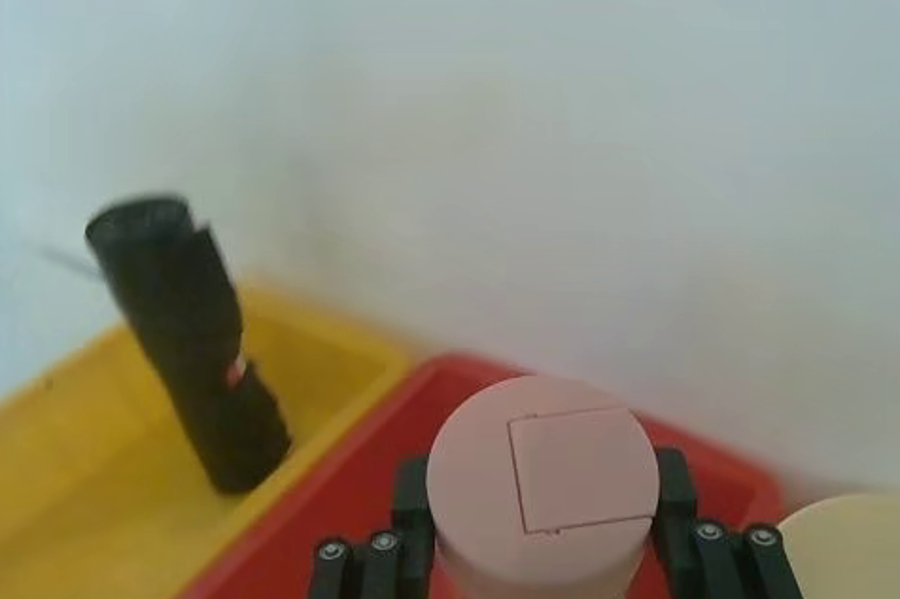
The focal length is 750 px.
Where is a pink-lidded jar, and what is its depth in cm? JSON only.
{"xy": [541, 467], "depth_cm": 15.9}
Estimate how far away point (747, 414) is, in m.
0.318
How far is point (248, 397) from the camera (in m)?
0.335
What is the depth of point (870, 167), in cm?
22.8
